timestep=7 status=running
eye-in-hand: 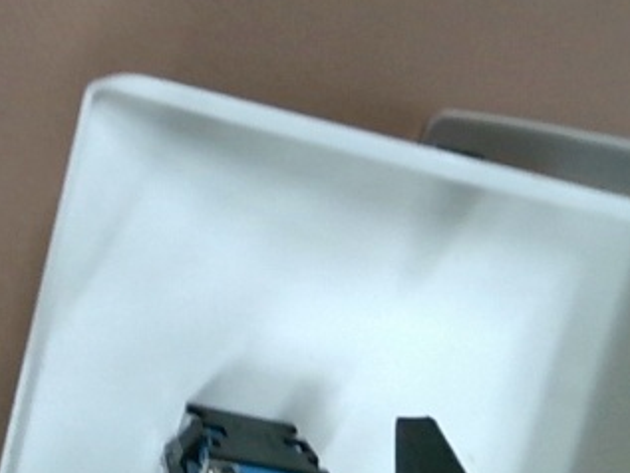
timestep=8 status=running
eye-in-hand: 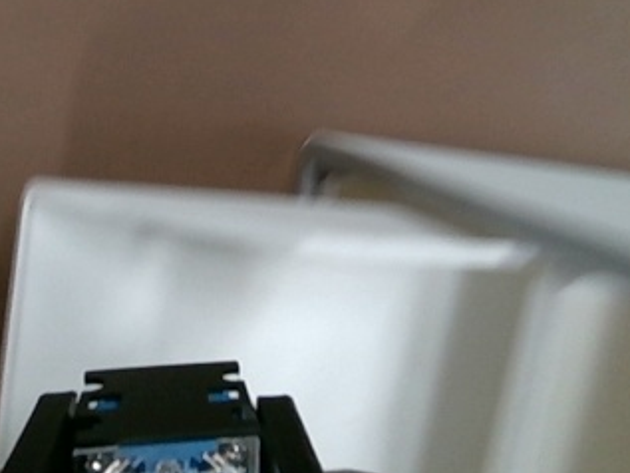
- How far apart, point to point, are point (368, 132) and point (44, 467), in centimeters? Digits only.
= 26.1
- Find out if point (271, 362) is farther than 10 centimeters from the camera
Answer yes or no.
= Yes
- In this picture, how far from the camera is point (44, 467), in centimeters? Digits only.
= 13.0
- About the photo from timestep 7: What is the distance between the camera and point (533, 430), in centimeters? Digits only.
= 24.0
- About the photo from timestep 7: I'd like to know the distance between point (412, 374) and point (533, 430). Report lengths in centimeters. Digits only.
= 4.5
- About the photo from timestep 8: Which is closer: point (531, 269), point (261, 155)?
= point (531, 269)
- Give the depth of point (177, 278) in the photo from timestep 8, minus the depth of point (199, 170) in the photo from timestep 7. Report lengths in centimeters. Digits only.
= 6.2
